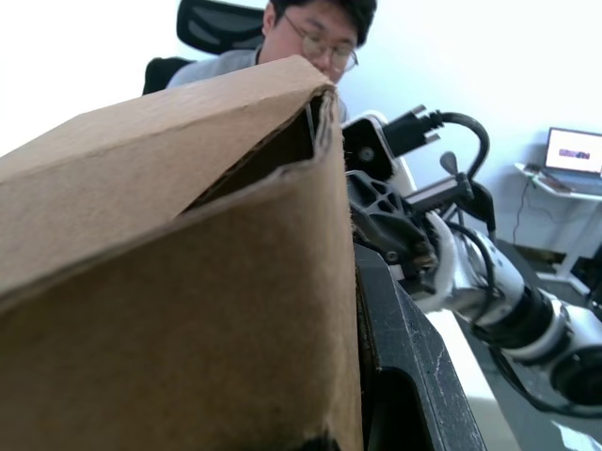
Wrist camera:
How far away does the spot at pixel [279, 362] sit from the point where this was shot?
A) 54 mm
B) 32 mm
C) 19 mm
A

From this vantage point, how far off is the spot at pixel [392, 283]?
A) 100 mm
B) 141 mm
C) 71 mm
C

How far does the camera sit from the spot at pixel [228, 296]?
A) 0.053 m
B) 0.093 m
A

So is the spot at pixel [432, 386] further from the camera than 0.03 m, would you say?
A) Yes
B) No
A

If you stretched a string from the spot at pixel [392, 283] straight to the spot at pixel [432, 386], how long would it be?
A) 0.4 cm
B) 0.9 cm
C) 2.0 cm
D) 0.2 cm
C

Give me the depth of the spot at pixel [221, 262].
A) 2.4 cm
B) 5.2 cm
B

